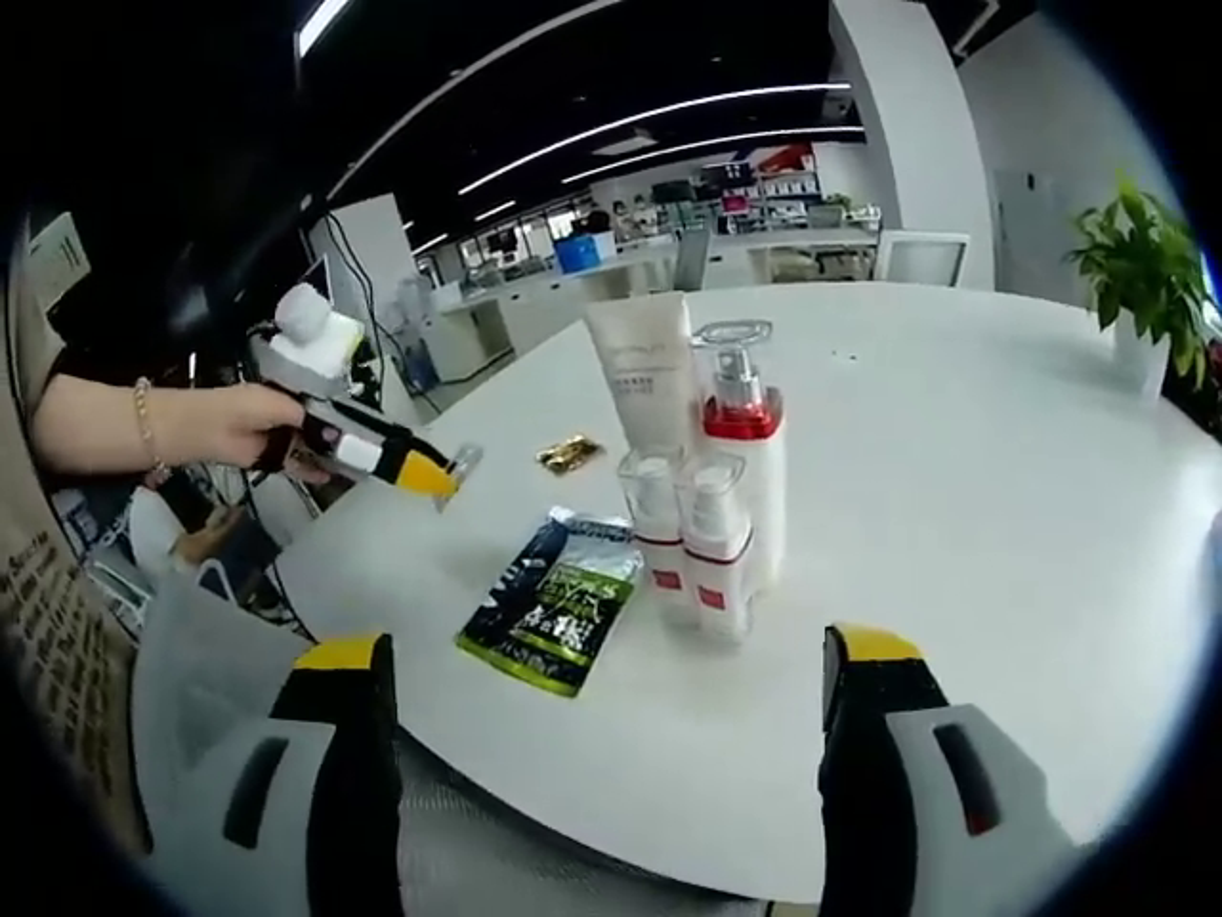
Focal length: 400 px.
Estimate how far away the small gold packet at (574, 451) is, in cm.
45.7
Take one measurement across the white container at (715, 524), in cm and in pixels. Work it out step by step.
Physical size ≈ 3.1 cm
Opposite edges: (683, 550), (750, 546)
Apparent size = √((750 - 683)² + (550 - 546)²) = 67 px
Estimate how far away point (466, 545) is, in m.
0.37
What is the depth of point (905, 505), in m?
0.25
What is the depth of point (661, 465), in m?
0.18
